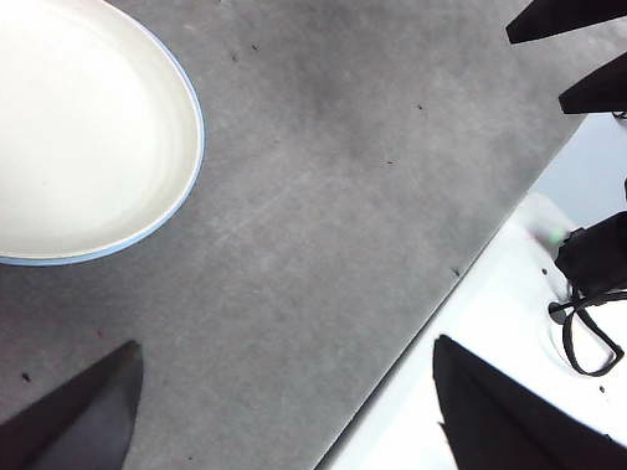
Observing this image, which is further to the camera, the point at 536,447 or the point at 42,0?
the point at 42,0

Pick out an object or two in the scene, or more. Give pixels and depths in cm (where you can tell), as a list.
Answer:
- black cable [590,331]
- white plate [26,108]: 30.6 cm

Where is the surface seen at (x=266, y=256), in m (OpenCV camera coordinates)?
(-0.033, 0.015, 0.393)

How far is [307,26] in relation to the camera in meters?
0.501

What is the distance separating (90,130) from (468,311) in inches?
12.26

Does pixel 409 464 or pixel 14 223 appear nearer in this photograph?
pixel 14 223

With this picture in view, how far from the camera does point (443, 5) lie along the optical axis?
612mm

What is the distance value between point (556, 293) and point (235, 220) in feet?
0.976

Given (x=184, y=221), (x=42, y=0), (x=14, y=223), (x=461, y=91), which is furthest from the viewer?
(x=461, y=91)

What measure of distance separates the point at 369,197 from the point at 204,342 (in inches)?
7.28

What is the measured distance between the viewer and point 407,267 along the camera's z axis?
448 millimetres

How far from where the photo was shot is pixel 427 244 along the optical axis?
46.7 cm

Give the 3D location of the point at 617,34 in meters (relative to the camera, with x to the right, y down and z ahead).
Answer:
(0.407, -0.270, 0.770)

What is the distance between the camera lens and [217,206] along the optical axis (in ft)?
1.281

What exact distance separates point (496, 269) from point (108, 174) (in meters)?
0.329

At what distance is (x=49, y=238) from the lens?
273mm

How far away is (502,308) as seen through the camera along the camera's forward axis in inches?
18.65

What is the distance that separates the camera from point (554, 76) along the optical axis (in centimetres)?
65.6
